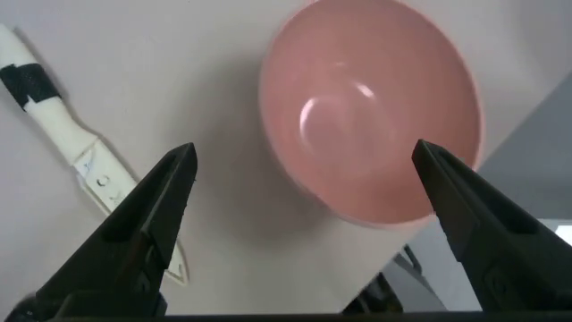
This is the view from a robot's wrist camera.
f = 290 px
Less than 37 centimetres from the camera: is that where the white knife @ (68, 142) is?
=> yes
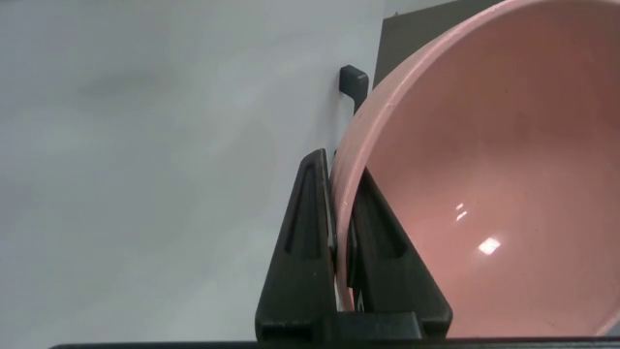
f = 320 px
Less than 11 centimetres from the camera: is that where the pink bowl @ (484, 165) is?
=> no
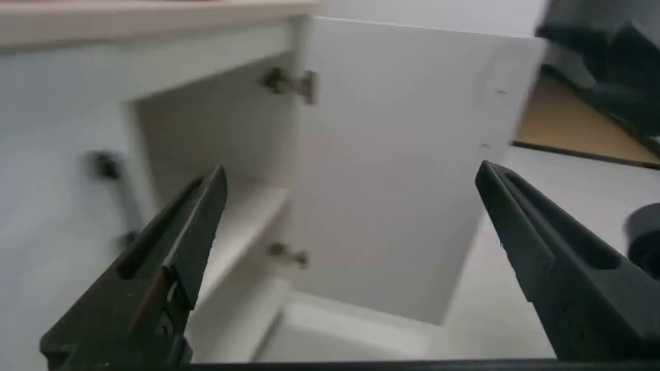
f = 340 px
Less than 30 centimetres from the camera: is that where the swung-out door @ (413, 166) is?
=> no
